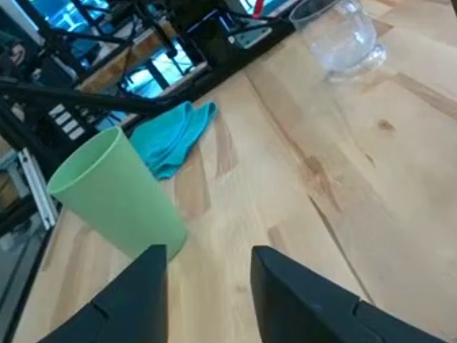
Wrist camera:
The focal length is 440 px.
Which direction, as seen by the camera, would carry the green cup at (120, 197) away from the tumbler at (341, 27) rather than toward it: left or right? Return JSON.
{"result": "left"}
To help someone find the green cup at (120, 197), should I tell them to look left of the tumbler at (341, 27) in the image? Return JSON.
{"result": "yes"}
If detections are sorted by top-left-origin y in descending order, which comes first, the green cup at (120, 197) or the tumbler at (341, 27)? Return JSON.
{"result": "the green cup"}
